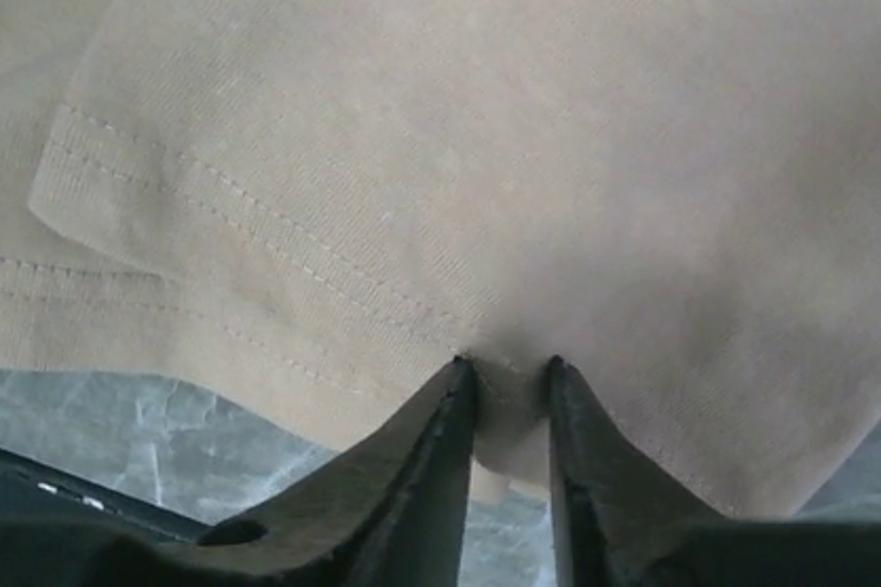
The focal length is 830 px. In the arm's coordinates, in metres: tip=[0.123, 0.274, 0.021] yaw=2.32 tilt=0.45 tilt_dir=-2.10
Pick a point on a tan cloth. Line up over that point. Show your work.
Tan cloth: pixel (687, 87)
Where the gripper would land: (513, 370)
Error right in the image ~ 0.028 m
Error up in the image ~ 0.052 m
Image right, in the arm's axes = (cos(yaw), sin(yaw)) = (cos(2.32), sin(2.32)) = (-0.681, 0.732)
Image up, in the arm's axes = (-sin(yaw), cos(yaw)) = (-0.732, -0.681)
Move = error right * image right + error up * image up = 0.028 * (-0.681, 0.732) + 0.052 * (-0.732, -0.681) = (-0.057, -0.015) m
Target = tip + move = (0.123, 0.274) + (-0.057, -0.015) = (0.066, 0.259) m
Length of the move = sqrt((-0.057)**2 + (-0.015)**2) = 0.059 m
Lined up already (within 0.02 m)? 0.059 >= 0.02, so no
